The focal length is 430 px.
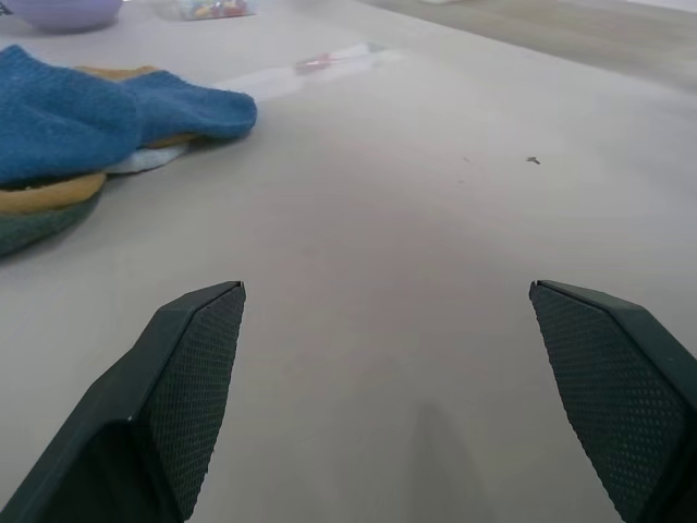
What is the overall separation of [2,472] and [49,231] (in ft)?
0.344

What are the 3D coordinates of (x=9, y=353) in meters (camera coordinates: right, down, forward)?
(-0.109, 0.029, 0.136)

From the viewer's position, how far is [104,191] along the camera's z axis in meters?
0.205

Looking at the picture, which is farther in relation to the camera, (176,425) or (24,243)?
(24,243)

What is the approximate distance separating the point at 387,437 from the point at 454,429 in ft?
0.062

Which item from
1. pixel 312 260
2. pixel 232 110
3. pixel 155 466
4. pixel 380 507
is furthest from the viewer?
pixel 232 110

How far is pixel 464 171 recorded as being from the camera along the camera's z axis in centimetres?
21.9

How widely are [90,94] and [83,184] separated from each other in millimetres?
48

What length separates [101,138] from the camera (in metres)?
0.204

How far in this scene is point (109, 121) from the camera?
0.207 m

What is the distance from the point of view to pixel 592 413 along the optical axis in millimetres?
77

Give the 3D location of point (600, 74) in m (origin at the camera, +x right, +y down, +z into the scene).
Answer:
(0.198, -0.149, 0.328)

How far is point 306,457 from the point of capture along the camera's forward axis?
0.108 meters

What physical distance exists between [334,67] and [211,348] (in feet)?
1.021

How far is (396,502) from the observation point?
4.07 inches

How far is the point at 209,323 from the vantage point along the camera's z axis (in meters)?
0.080

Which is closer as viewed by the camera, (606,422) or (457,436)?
(606,422)

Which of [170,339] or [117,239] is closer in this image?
[170,339]

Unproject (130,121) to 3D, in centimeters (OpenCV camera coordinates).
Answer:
(-11.0, -7.2, 21.3)

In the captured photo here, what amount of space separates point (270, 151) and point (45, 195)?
10.8 centimetres

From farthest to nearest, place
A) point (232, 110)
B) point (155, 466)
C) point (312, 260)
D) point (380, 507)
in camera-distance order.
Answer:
point (232, 110) > point (312, 260) > point (380, 507) > point (155, 466)

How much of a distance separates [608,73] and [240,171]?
301mm

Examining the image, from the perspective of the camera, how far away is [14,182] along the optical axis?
0.186 m
